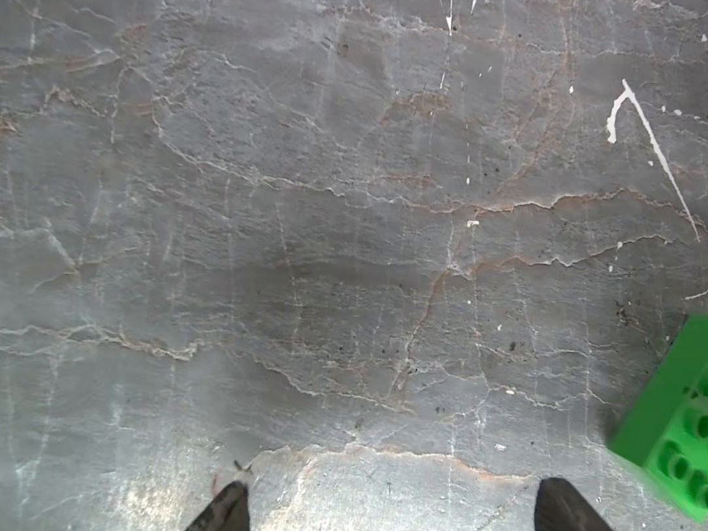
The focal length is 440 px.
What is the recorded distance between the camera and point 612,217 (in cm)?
16.4

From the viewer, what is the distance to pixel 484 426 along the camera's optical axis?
154mm

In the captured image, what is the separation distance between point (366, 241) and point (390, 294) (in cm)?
1.9

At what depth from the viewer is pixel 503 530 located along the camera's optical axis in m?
0.154

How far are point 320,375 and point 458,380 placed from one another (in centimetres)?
4.8

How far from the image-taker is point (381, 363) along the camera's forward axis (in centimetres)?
15.0

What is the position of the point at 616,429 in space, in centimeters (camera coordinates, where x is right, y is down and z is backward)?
(10.2, 5.9, -16.2)

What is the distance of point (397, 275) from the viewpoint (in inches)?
5.99

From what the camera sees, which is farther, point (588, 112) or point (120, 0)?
point (588, 112)

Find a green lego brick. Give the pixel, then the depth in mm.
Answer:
(695, 420), 145 mm

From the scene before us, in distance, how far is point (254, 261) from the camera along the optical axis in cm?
14.6

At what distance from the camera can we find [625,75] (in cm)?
16.7

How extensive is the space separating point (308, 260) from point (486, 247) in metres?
0.063

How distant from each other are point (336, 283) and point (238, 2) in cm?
9.2

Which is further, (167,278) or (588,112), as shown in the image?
(588,112)

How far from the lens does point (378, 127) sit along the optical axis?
0.153 m

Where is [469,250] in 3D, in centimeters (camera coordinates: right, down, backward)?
(4.2, -0.5, -15.6)
